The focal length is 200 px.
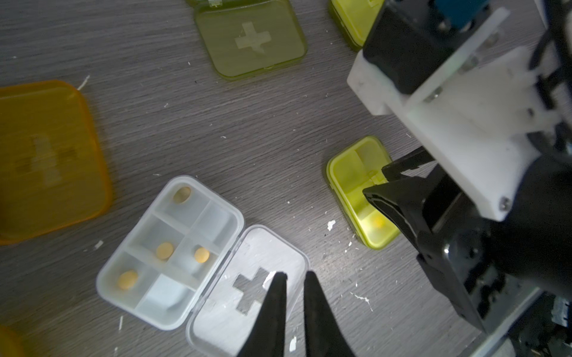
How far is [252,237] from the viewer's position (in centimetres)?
18.0

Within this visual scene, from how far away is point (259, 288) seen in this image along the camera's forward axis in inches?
6.94

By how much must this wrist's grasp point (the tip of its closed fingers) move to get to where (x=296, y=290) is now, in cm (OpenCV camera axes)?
(0.5, 5.2, 8.9)

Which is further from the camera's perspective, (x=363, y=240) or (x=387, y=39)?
(x=363, y=240)

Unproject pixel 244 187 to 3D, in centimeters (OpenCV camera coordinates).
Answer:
(-4.2, 1.3, 18.3)

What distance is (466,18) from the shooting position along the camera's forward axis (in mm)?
75

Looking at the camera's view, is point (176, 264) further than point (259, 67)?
No

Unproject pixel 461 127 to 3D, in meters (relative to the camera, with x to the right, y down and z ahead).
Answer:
(0.076, -0.019, 0.089)

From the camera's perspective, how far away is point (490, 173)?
0.085 metres

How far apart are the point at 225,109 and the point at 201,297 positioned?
0.506 ft

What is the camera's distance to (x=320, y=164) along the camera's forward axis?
0.679ft

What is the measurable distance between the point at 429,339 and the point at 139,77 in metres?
0.376

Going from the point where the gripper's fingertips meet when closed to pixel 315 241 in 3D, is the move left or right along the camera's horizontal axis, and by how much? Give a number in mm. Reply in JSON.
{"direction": "right", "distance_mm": 25}

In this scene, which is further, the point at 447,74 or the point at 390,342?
the point at 390,342

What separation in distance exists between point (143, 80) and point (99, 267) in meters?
0.143

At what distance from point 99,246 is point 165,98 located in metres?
0.120

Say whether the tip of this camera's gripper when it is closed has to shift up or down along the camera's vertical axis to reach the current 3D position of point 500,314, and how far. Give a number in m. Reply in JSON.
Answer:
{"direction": "down", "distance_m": 0.019}

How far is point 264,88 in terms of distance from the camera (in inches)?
7.86

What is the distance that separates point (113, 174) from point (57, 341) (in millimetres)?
111

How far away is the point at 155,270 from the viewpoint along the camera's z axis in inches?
6.15

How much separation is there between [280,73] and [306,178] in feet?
0.344

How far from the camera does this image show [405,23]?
78mm

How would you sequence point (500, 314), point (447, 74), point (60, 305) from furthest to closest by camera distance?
1. point (60, 305)
2. point (500, 314)
3. point (447, 74)

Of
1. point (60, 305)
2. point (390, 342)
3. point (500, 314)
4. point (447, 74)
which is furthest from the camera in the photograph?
point (390, 342)

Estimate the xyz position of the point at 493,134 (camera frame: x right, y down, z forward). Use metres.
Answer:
(0.089, -0.015, 0.087)

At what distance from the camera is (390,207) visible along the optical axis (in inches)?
5.99

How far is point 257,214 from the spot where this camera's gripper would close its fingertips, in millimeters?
95
